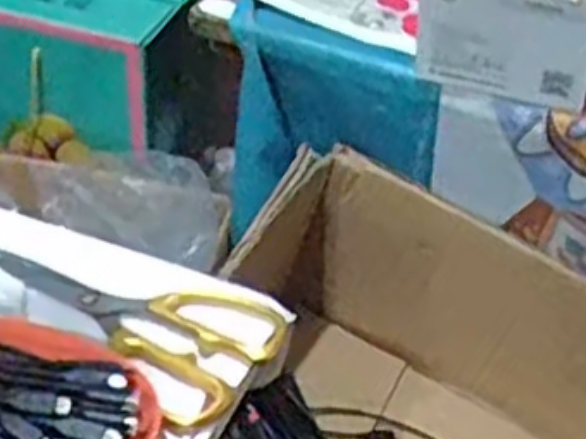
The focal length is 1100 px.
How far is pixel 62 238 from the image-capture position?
0.65 m

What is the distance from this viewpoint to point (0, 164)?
0.97m

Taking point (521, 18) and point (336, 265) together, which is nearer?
point (521, 18)

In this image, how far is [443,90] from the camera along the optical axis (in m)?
0.75

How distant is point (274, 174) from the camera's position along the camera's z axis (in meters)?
0.87

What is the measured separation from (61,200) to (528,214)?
1.311 ft

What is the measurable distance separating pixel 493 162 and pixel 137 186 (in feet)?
1.02

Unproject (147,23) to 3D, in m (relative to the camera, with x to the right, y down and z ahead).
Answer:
(-0.122, -0.165, 0.925)

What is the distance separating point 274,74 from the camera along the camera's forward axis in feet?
2.69

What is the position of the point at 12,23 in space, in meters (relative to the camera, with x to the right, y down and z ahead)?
(-0.236, -0.166, 0.929)

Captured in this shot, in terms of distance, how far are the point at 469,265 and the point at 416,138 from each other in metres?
0.12

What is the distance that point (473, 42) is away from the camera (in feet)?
2.35

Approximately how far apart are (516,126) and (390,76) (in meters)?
0.09

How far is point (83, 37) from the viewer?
2.980ft

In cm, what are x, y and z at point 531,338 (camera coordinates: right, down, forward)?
(18.8, 9.3, 85.9)

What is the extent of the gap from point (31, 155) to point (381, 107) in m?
0.36

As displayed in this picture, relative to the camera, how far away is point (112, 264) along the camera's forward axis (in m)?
0.63

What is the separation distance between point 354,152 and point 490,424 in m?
0.26

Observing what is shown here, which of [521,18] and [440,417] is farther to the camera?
[440,417]

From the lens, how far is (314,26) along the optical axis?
2.588 ft
